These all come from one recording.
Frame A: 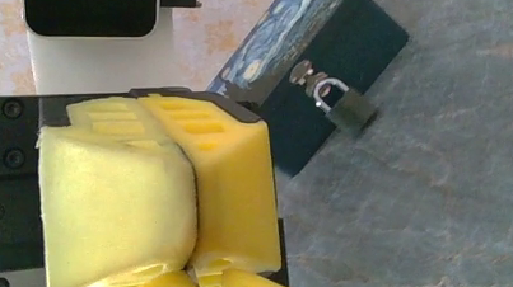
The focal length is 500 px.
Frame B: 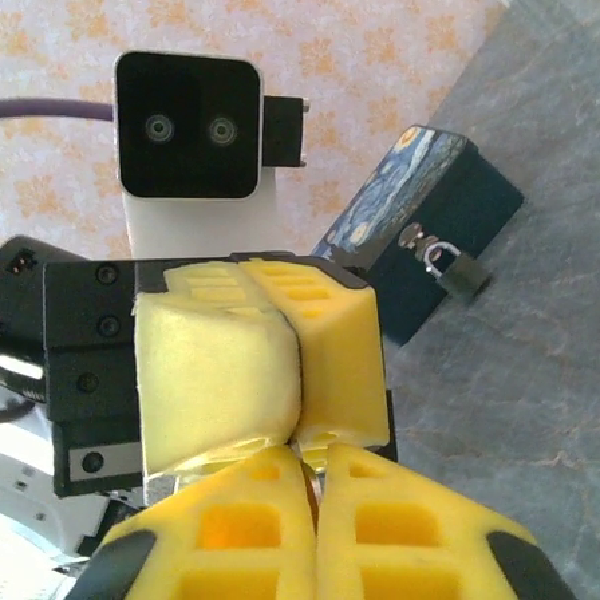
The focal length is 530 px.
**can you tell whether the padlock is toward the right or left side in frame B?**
right

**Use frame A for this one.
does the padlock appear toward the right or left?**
right

